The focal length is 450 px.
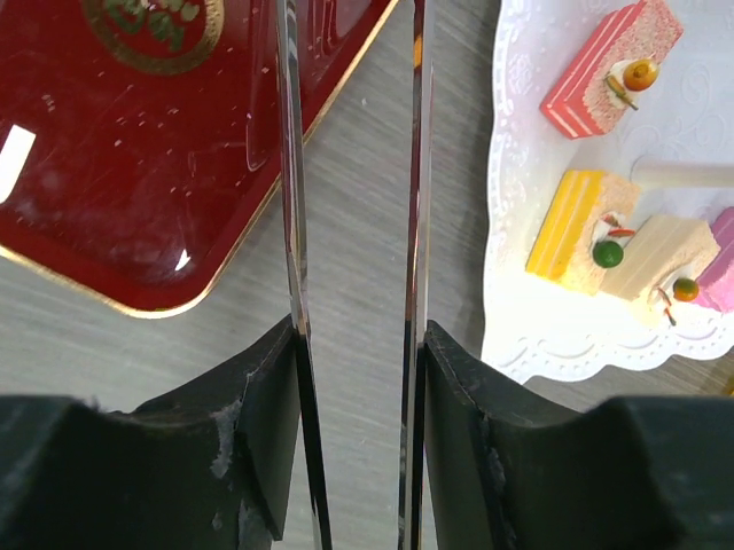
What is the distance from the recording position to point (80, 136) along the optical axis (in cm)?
19.2

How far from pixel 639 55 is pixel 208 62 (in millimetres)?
208

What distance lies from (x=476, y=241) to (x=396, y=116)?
8.4 centimetres

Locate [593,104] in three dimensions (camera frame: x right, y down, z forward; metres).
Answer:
(0.111, -0.084, 0.220)

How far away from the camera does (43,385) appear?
0.211 m

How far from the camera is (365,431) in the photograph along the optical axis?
10.49 inches

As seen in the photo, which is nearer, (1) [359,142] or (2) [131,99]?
(2) [131,99]

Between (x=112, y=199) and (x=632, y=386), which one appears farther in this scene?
(x=632, y=386)

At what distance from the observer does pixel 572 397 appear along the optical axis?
0.307 meters

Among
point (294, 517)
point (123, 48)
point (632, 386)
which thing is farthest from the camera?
point (632, 386)

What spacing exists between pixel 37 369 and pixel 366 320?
6.35 inches

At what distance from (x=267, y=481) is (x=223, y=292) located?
0.480 feet

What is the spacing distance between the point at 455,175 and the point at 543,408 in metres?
0.191

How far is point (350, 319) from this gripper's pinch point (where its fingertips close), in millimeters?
99

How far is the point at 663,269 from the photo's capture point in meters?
0.254

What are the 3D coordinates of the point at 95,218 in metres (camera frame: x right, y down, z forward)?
(-0.123, -0.025, 0.200)

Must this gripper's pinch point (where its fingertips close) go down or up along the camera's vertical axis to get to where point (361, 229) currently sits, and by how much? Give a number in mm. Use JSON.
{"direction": "up", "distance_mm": 42}

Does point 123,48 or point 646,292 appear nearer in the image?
point 123,48

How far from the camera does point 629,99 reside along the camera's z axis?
21.7 cm

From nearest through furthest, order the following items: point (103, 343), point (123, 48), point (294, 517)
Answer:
point (123, 48) < point (103, 343) < point (294, 517)

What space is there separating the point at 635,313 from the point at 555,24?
168 millimetres

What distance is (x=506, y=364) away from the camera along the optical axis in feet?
0.856

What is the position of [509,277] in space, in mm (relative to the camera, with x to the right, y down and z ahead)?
(81, 2, 257)

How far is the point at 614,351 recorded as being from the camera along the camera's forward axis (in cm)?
28.3

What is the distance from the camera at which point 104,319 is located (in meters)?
0.212

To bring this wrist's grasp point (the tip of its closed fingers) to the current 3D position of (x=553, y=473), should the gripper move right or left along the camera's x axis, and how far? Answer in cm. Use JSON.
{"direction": "right", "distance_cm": 2.2}

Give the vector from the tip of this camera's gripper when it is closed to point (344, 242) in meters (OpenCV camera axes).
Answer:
(-0.010, -0.035, 0.088)
